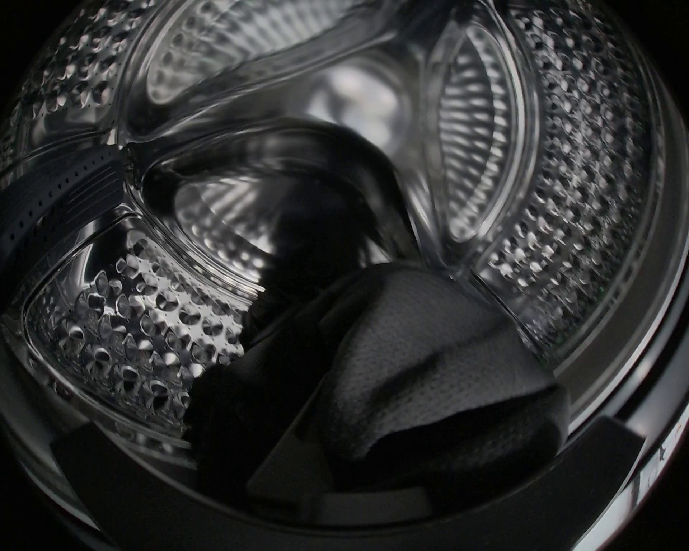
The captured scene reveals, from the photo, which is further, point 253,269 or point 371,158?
point 253,269

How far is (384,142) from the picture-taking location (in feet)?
0.442

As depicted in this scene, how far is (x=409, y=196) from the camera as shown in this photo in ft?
0.552

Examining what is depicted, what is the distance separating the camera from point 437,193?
17.0cm

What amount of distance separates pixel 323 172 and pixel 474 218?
21.3 cm

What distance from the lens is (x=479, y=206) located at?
216 millimetres

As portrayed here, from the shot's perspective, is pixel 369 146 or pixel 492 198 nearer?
pixel 369 146

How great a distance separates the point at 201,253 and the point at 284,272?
103 mm

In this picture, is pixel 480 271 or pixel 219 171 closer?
pixel 219 171

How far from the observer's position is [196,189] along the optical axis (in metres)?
0.151

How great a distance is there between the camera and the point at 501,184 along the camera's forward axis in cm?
19.1

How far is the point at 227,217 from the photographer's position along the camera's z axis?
177 millimetres

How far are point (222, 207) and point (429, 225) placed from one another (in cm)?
22.4

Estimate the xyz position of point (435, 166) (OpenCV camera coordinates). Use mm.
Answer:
(87, -103, 150)

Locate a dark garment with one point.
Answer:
[430, 372]

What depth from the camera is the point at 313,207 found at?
177 millimetres

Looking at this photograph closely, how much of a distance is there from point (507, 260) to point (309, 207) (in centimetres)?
25.2

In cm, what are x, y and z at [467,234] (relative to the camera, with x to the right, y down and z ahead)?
(17.2, -5.6, 22.8)
